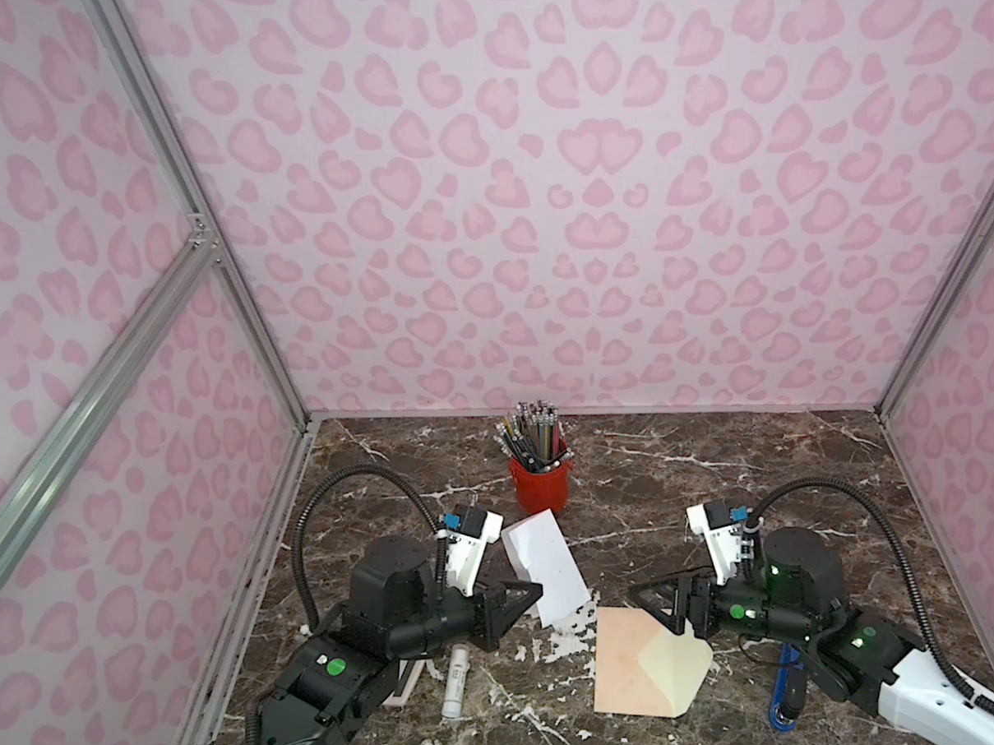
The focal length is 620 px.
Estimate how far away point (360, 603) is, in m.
0.550
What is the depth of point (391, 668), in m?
0.549
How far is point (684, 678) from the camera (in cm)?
87.8
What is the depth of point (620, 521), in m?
1.067
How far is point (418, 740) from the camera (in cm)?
84.0
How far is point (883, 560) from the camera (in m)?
1.015
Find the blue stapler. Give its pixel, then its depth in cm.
(776, 694), 86.9 cm
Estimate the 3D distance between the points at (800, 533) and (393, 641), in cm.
40.9
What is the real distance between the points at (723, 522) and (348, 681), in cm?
41.1
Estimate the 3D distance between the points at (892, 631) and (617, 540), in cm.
51.7
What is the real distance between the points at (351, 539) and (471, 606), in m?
0.495
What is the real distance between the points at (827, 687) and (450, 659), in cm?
52.6
